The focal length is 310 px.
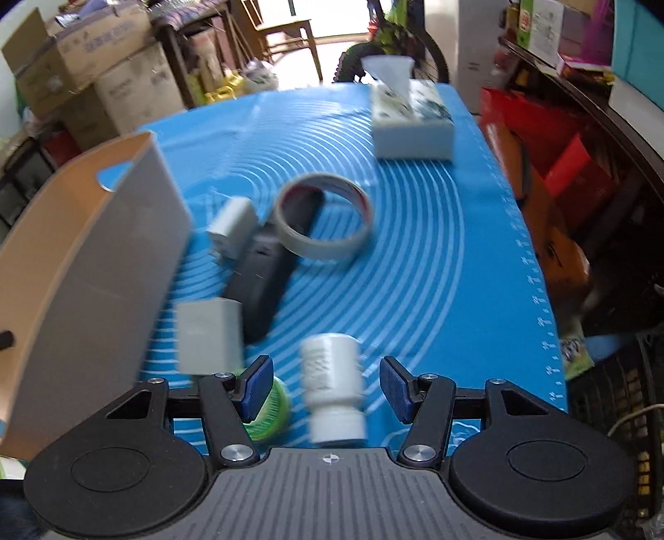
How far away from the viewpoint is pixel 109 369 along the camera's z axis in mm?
182

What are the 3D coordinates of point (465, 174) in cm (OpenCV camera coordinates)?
(14.9, -13.1, 30.1)

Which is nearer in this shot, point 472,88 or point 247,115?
point 247,115

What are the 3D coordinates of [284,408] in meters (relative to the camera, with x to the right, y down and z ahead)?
(-0.029, 0.072, 0.186)

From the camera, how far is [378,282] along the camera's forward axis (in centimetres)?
24.5

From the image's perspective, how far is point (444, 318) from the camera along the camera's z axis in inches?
8.64

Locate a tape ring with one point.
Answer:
(324, 216)

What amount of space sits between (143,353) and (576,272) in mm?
743

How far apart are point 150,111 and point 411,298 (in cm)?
116.6

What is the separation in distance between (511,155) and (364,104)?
32.3 cm

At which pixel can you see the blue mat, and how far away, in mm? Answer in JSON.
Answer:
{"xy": [436, 258], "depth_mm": 248}

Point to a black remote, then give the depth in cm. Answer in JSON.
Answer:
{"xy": [266, 283], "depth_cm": 23.6}

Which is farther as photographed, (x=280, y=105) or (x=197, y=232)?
(x=280, y=105)

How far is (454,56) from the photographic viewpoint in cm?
101.5

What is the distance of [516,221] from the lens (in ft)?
0.849

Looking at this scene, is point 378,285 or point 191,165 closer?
point 378,285

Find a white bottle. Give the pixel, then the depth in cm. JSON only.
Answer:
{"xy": [332, 391], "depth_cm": 16.7}

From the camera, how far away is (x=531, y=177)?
50.2 centimetres

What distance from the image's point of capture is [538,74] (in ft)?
2.344

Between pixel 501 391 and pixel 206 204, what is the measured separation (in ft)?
1.140

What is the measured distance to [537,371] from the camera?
0.610 ft
